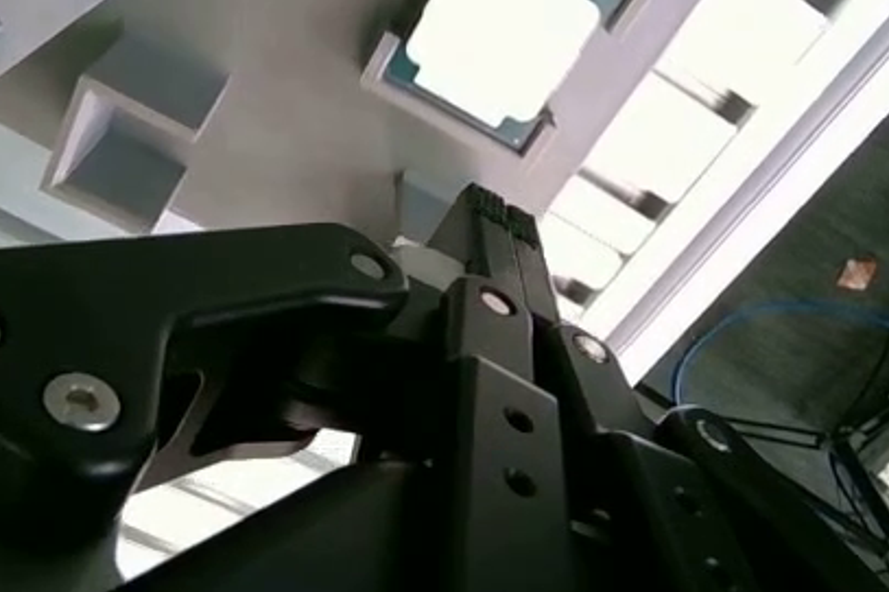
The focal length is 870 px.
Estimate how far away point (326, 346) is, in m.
0.112
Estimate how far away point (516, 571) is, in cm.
7.4
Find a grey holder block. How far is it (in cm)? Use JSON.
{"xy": [145, 101], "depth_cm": 22.7}
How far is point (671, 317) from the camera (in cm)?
31.0
